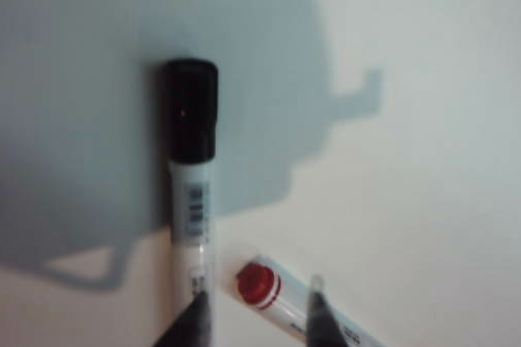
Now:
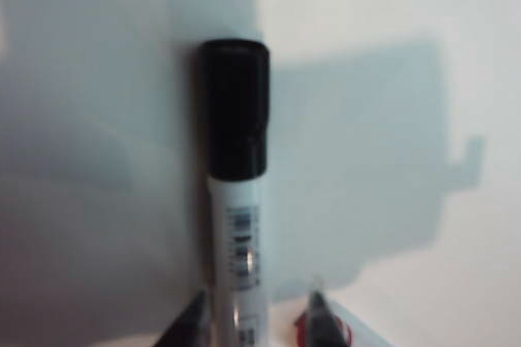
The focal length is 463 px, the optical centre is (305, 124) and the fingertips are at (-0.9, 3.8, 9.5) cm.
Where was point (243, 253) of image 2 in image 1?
[196, 219]
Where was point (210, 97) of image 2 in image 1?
[172, 103]
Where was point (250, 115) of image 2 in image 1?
[203, 116]
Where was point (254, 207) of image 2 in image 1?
[205, 182]
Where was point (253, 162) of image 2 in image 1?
[204, 150]
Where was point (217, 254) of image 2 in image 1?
[175, 219]
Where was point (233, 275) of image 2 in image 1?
[188, 235]
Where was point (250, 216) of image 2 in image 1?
[202, 190]
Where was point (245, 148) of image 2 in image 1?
[198, 140]
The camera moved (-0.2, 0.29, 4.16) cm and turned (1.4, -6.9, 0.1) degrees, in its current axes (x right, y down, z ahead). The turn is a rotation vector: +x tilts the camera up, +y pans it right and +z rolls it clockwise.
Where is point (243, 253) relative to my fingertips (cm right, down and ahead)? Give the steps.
Match in image 1: (196, 219)
Lens distortion: small
With the camera's turn undone = (196, 219) rotated by (-1.4, 6.9, -0.1) degrees = (253, 229)
Parallax in y = 229 − 253 = -24 px
Pixels from centre = 229 − 124 = 105 px
Depth = (focal length × move down − pixels from centre × move ahead) / parallax = (463 × 0.29 − 105 × 4.16) / (-24) = (134.27 − 436.8) / (-24) = -302.53 / (-24) = 12.6 cm
Right of the camera = (x − centre x) × depth / focal length = (243 − 305) × 12.6 / 463 = -1.7 cm
Down from the camera = (y − centre y) × depth / focal length = (253 − 124) × 12.6 / 463 = 3.5 cm
Offset = (right, down, depth) − fingertips = (-1.7, 3.5, 12.6) − (-0.9, 3.8, 9.5) = (-0.8, -0.3, 3.1) cm
If I closed now, would that point be between the fingertips? no
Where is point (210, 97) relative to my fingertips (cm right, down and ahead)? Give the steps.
Match in image 1: (172, 103)
Lens distortion: small
With the camera's turn undone = (172, 103) rotated by (-1.4, 6.9, -0.1) degrees = (231, 115)
Parallax in x = 231 − 210 = 21 px
Pixels from centre = 231 − 305 = -74 px
Depth = (focal length × move right − pixels from centre × move ahead) / parallax = (463 × (-0.2) − (-74) × 4.16) / 21 = (-92.6 − (-307.84)) / 21 = 215.24 / 21 = 10.2 cm
Right of the camera = (x − centre x) × depth / focal length = (210 − 305) × 10.2 / 463 = -2.1 cm
Down from the camera = (y − centre y) × depth / focal length = (97 − 124) × 10.2 / 463 = -0.6 cm
Offset = (right, down, depth) − fingertips = (-2.1, -0.6, 10.2) − (-0.9, 3.8, 9.5) = (-1.2, -4.4, 0.7) cm
If I closed now, would that point be between the fingertips? no
